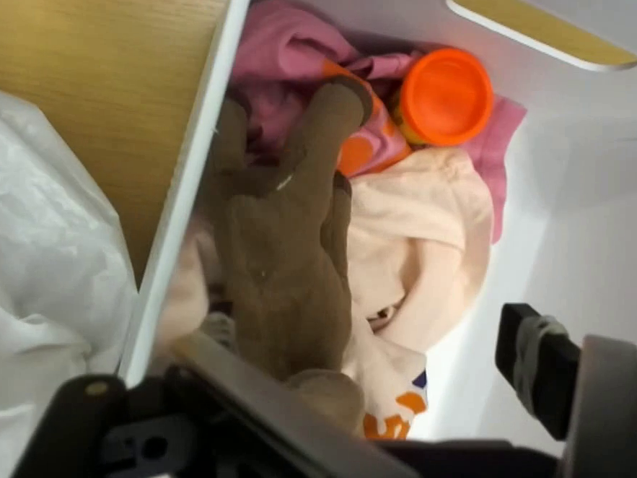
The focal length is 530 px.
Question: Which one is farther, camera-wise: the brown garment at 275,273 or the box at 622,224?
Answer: The box.

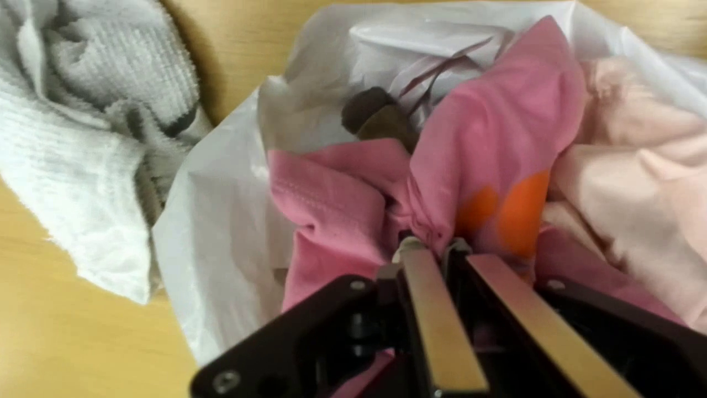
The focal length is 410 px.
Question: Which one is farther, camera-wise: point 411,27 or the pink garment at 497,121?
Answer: Point 411,27.

